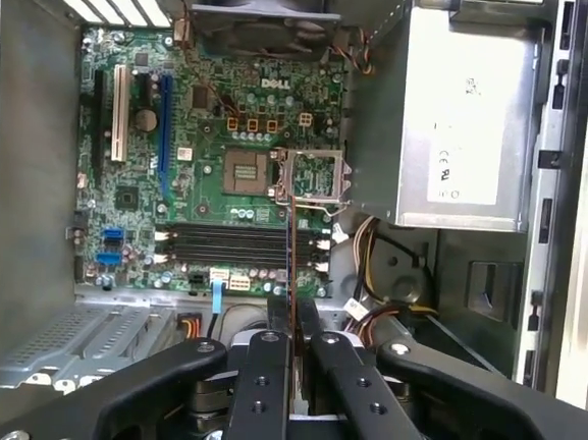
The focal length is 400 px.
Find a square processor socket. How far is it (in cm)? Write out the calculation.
Position in the image: (245, 165)
Opposite edges: (244, 194), (246, 149)
Apparent size = sqrt((246 - 244)^2 + (194 - 149)^2) = 45 px
Physical size ≈ 4.2 cm
Distance = focal length * physical size / apparent size = 400 * 4.2 / 45 = 37.3 cm
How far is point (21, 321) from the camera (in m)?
0.30
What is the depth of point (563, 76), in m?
0.23
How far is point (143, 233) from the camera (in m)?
0.39
